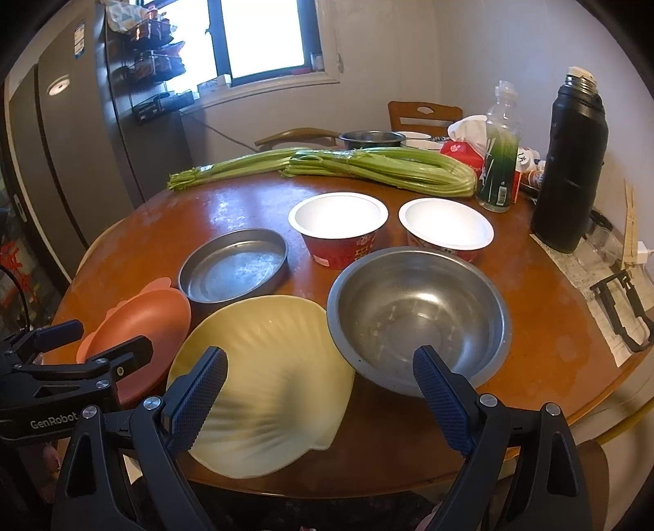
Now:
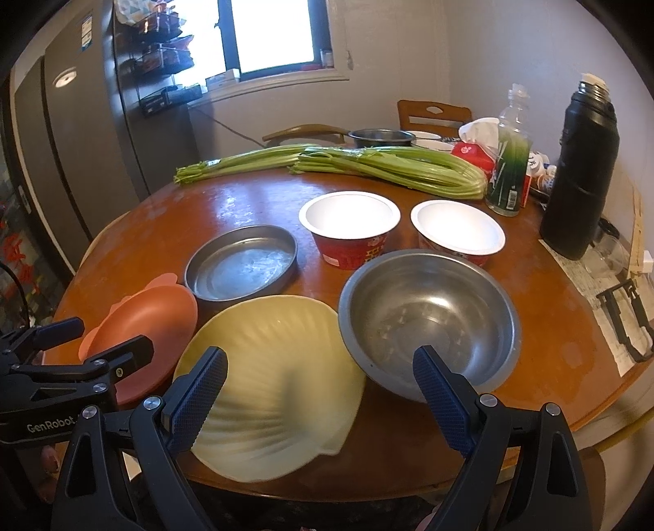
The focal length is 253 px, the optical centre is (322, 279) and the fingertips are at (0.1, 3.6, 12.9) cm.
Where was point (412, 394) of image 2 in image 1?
[406, 390]
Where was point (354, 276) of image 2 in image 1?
[342, 275]
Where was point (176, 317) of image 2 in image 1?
[172, 319]
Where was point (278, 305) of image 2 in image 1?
[269, 305]
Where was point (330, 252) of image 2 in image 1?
[320, 253]
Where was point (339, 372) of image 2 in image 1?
[331, 370]
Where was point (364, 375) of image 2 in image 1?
[353, 371]
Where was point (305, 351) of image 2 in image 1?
[298, 350]
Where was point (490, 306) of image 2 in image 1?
[479, 300]
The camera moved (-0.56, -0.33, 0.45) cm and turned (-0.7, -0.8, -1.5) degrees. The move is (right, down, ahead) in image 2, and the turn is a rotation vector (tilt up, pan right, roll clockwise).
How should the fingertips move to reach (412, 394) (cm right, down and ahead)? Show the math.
Match in image 1: (406, 390)
Lens distortion: too large to triangulate
Estimated depth: about 12.8 cm
Right of the camera: about 5.1 cm
Down from the camera: about 6.7 cm
Offset = (right, down, depth) - fingertips = (5.1, 6.7, 12.8) - (0.1, 3.6, 12.9) = (5.0, 3.1, -0.1) cm
If I closed now, would that point be between the fingertips? no
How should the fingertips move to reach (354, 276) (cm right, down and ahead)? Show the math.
Match in image 1: (342, 275)
Lens distortion: small
Without the rotation = (342, 275) rotated by (0.7, 0.8, 1.5) degrees = (346, 272)
Disparity in x = 346 - 354 = -8 px, too small to triangulate
Estimated depth: about 20.5 cm
Right of the camera = (x - centre x) * depth / focal length = (354 - 322) * 20.5 / 253 = 2.6 cm
Down from the camera = (y - centre y) * depth / focal length = (276 - 279) * 20.5 / 253 = -0.2 cm
Offset = (right, down, depth) - fingertips = (2.6, -0.2, 20.5) - (0.1, 3.6, 12.9) = (2.5, -3.8, 7.6) cm
If I closed now, would that point be between the fingertips? no
